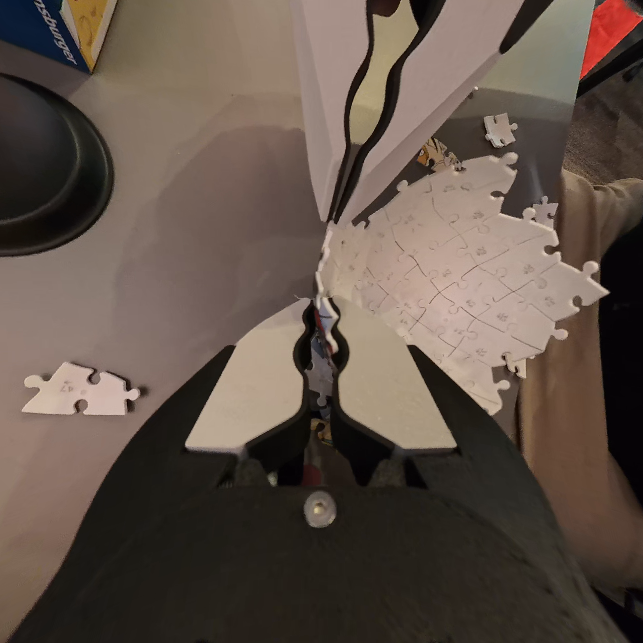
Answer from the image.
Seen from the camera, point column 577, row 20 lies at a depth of 289 mm.
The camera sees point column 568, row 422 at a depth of 240 mm.
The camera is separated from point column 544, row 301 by 144 mm.
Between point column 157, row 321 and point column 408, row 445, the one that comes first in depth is point column 408, row 445.
